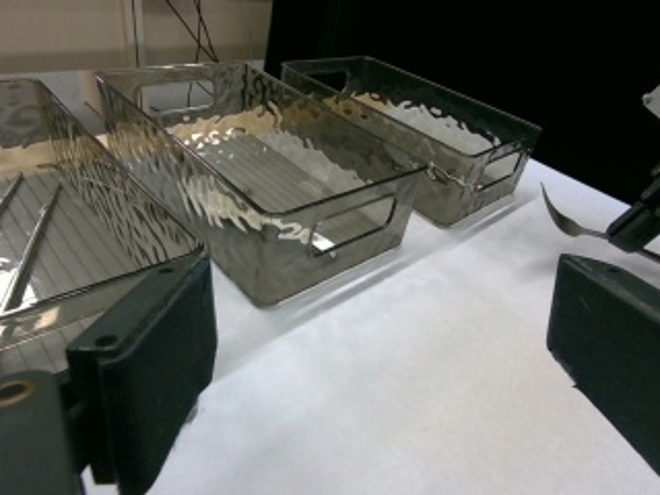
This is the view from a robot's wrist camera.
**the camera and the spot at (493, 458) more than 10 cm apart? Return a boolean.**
True

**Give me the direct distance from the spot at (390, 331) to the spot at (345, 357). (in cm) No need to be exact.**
~4 cm

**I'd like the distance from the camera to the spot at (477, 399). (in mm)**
~270 mm

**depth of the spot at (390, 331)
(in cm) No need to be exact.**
~31 cm

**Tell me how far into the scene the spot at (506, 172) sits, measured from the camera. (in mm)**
~459 mm

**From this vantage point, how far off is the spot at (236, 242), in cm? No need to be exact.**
~29 cm

